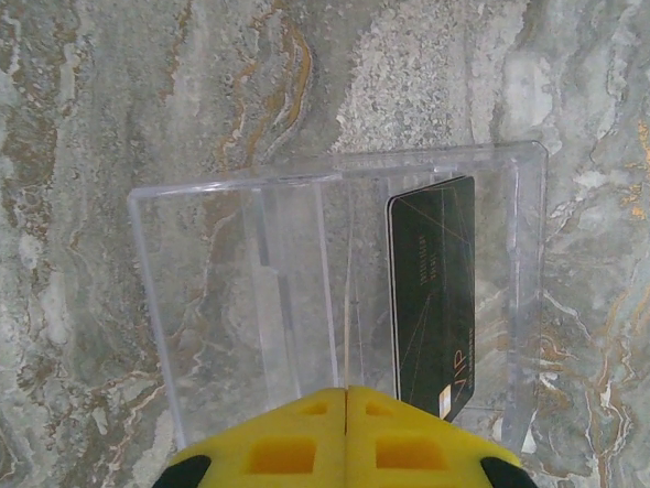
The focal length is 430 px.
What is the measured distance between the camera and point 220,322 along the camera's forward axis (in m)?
0.19

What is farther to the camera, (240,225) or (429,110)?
(240,225)

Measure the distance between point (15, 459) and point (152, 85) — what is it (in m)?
0.23

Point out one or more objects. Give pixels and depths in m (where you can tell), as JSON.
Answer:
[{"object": "thin pale credit card", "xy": [345, 326], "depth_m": 0.177}, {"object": "clear ridged tray", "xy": [236, 294]}, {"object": "dark credit card", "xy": [433, 294], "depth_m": 0.131}]

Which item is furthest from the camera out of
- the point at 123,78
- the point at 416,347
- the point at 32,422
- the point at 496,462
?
the point at 32,422

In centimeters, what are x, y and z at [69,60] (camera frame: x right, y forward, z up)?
(-10.4, 17.8, 7.5)

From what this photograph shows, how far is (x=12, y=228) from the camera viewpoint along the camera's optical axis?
0.21 metres

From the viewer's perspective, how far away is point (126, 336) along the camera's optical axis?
20.8cm

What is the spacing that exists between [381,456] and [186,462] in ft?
0.10

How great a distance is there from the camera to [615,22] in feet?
0.43

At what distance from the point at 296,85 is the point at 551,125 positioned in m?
0.09

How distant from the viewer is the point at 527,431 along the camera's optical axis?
17.3 cm

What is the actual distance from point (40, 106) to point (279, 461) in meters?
0.19

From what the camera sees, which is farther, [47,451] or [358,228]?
[47,451]

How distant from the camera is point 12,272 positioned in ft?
0.70

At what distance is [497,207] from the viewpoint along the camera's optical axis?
0.501ft

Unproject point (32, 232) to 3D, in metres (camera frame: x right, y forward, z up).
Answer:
(-0.137, 0.205, 0.005)

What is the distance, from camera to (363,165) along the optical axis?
16.0 cm
